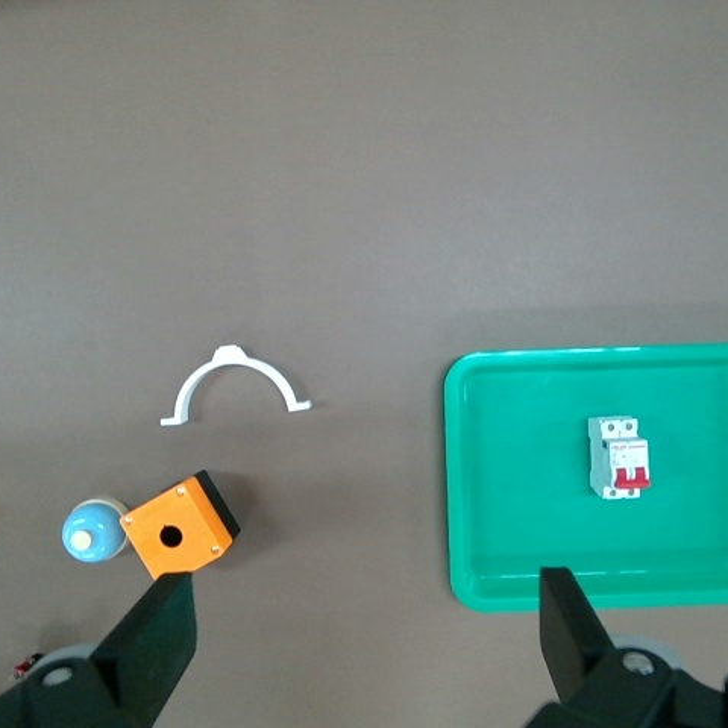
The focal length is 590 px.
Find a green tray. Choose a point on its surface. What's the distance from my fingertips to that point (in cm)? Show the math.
Where the fingertips would meet: at (366, 580), depth ≈ 16.4 cm
Green tray: at (696, 542), depth ≈ 61.3 cm
Ahead = object depth − fingertip depth = 61.3 − 16.4 = 44.9 cm
Right of the fingertips ≈ 31.7 cm
Down from the fingertips ≈ 12.5 cm
Total distance = √(ahead² + right² + down²) = √(44.9² + 31.7² + 12.5²) = 56.4 cm
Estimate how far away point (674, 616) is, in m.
0.618
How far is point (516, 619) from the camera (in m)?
0.619
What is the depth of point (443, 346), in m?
0.603
